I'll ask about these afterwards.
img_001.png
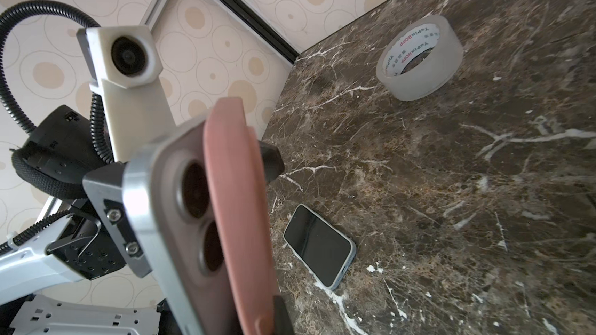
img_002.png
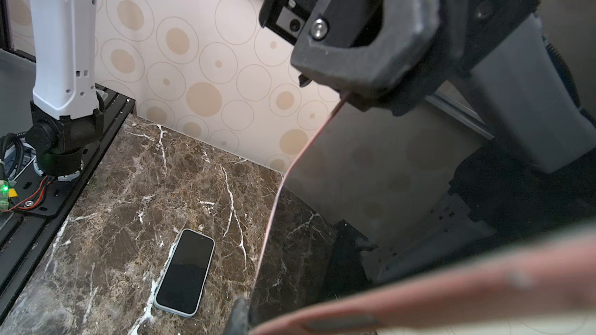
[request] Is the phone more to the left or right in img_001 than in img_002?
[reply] Right
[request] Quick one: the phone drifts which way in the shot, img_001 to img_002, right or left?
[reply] Left
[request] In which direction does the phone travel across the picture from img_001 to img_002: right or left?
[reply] Left
